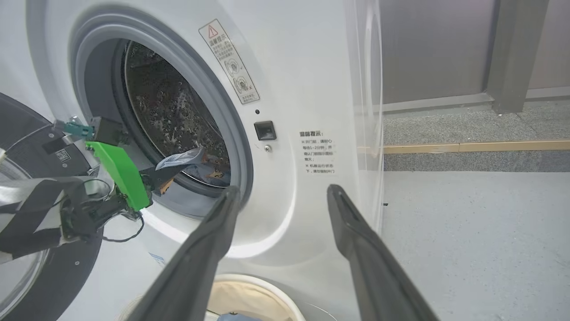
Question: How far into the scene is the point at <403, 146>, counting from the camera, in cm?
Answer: Somewhere near 81.6 centimeters.

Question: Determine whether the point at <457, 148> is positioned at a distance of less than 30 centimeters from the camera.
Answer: no

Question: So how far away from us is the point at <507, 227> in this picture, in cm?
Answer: It's 56.3 centimeters away.

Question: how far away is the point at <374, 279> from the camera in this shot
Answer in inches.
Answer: The depth is 2.5 inches.

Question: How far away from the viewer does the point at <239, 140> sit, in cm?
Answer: That's 26.4 centimeters.

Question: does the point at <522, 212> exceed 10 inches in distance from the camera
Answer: yes

